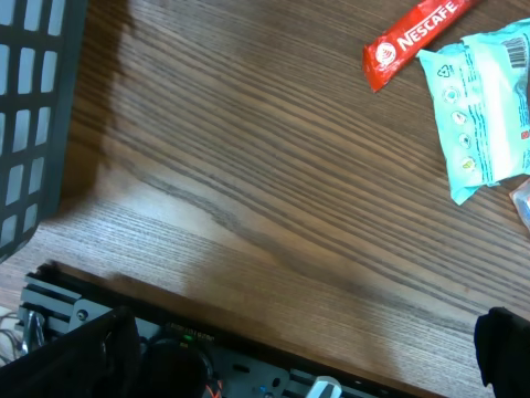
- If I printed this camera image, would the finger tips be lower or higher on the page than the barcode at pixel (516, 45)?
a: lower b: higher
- a
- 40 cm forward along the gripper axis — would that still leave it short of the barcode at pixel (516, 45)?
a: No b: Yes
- a
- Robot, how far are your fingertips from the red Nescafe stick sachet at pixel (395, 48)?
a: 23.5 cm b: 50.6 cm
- a
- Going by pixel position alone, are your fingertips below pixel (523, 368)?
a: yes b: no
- b
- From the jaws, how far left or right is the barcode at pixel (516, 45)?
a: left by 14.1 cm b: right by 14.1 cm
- b
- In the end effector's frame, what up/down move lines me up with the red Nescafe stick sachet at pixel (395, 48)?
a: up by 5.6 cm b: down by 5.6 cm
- a
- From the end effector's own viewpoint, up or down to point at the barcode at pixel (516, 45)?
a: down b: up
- b
